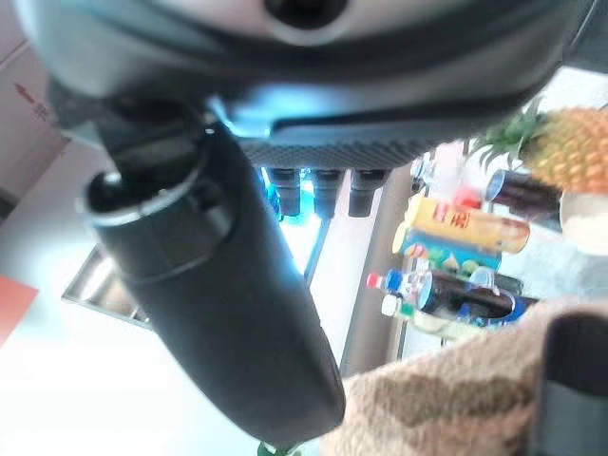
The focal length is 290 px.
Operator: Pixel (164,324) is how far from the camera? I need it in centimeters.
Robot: 6 cm.
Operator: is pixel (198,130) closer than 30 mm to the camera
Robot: Nope.
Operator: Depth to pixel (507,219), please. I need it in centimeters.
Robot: 52 cm.
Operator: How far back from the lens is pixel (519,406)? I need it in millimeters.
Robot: 102 mm.
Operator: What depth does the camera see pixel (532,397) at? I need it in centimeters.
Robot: 10 cm.
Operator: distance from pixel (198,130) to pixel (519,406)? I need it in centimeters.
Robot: 13 cm.
